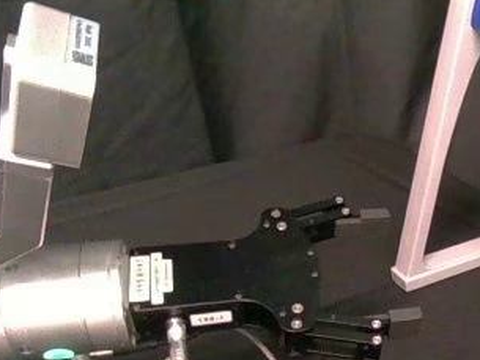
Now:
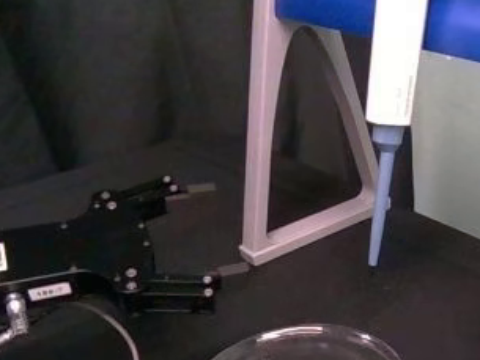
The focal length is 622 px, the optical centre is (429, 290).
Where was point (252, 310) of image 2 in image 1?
[405, 348]
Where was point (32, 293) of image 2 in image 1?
[193, 318]
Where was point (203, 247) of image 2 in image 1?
[353, 263]
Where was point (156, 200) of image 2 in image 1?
[326, 223]
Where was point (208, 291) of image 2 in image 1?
[376, 339]
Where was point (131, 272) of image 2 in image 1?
[297, 308]
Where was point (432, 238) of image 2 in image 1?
out of view
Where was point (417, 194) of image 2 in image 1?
out of view
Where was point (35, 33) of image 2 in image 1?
[211, 24]
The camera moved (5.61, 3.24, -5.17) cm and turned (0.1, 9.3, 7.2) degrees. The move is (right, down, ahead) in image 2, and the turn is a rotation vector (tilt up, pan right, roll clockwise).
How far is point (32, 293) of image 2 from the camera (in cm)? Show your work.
Match in image 1: (193, 318)
Lens distortion: too large to triangulate
Estimated depth ≈ 35.0 cm
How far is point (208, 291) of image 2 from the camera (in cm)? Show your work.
Match in image 1: (376, 339)
Lens distortion: small
Without the rotation = (376, 339) rotated by (-0.1, -9.3, -7.2) degrees = (279, 354)
Parallax in x = 279 − 208 = 71 px
Pixels from centre = 279 − 429 = -150 px
Depth = (focal length × move right − pixels from centre × move ahead) ÷ parallax = (622 × 5.61 − (-150) × (-5.17)) ÷ 71 = (3489.42 − 775.5) ÷ 71 = 2713.92 ÷ 71 = 38.2 cm
